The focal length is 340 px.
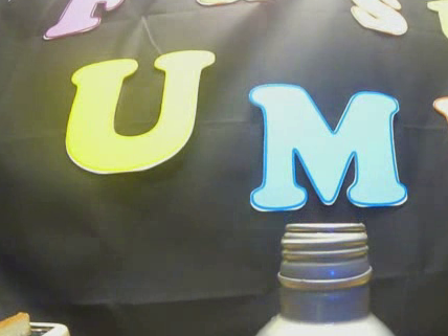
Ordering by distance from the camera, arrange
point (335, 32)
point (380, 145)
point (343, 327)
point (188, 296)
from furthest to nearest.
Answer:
point (335, 32)
point (380, 145)
point (188, 296)
point (343, 327)

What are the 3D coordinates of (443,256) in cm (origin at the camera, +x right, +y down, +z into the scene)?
(44.3, 19.7, 57.3)

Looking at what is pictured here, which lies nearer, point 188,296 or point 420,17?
point 188,296

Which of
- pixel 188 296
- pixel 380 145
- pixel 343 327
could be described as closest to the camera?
pixel 343 327

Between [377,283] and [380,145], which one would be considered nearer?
[377,283]

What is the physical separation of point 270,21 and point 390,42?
304mm

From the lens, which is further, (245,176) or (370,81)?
(370,81)

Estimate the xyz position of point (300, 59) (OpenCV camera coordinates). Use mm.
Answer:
(149, -281, 716)

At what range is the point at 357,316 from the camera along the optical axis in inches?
3.28

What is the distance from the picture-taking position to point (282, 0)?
79.1 centimetres

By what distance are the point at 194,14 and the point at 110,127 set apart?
375mm

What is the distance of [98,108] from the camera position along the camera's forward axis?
66.6 centimetres

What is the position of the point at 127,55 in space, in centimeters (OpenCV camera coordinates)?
(-23.4, -29.8, 72.4)

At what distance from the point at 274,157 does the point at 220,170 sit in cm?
10.3

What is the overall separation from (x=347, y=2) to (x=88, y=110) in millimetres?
701

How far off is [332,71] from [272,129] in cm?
21.8

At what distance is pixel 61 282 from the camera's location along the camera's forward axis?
56.5 centimetres

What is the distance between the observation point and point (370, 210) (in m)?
0.604

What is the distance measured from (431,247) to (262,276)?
1.164 ft

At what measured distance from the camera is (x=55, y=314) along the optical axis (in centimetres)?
54.9

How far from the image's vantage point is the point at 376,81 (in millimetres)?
706

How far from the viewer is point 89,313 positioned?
0.547 meters

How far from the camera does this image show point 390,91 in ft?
2.291
